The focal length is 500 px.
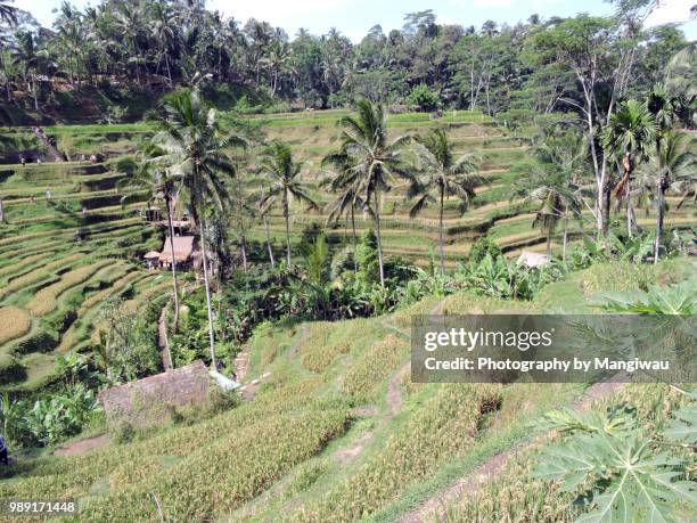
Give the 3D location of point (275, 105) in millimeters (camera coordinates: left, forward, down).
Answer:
(10398, 70312, -22085)

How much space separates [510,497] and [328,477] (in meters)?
3.84

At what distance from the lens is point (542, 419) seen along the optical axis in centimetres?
348

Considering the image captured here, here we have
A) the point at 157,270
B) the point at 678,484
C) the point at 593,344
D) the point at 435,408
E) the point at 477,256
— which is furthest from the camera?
the point at 157,270

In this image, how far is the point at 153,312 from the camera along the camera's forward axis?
87.6 feet

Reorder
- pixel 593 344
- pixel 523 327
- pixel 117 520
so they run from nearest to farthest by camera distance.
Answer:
pixel 593 344, pixel 117 520, pixel 523 327

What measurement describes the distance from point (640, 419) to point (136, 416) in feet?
40.0

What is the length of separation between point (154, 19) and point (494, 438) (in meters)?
73.0

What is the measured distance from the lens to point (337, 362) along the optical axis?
17016 millimetres

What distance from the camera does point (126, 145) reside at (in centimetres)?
5022

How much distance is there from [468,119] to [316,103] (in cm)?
3237

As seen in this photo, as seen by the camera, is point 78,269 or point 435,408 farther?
point 78,269

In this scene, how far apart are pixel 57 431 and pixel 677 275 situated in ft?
61.1

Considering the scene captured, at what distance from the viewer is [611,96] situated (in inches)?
876

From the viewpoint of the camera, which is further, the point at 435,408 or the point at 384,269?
the point at 384,269

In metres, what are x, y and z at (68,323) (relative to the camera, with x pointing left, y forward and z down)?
(14.51, 25.78, 3.19)

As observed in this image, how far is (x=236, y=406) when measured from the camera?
49.4 feet

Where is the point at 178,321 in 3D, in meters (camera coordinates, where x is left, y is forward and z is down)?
(8.62, 25.14, 3.05)

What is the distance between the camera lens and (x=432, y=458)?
334 inches

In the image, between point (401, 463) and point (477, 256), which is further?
point (477, 256)

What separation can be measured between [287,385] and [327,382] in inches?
60.9

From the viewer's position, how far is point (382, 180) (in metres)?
21.6

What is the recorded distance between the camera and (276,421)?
38.2 ft
